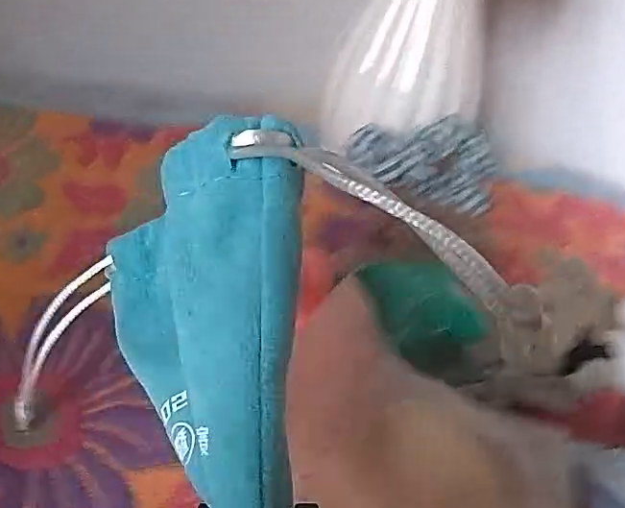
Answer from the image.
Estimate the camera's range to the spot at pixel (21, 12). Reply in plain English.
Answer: Approximately 13.7 inches.
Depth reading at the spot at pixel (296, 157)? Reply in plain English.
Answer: About 4.1 inches.
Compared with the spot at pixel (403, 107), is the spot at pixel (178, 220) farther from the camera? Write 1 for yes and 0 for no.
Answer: 0
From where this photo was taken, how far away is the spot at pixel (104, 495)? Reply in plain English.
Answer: It's roughly 5.9 inches from the lens.
